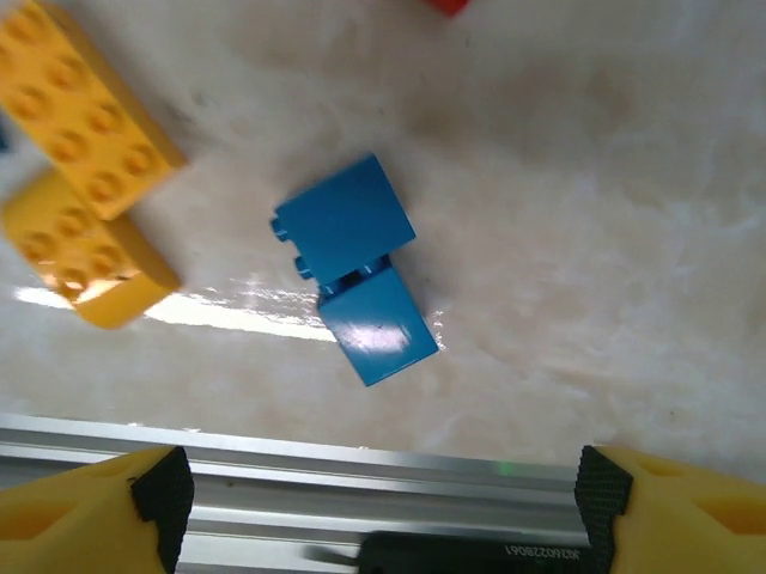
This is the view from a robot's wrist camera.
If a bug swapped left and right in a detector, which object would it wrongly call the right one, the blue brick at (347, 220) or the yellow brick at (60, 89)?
The yellow brick.

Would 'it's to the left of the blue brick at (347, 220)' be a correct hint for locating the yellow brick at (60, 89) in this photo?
Yes.

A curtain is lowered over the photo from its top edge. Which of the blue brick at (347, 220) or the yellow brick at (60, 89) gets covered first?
The yellow brick.

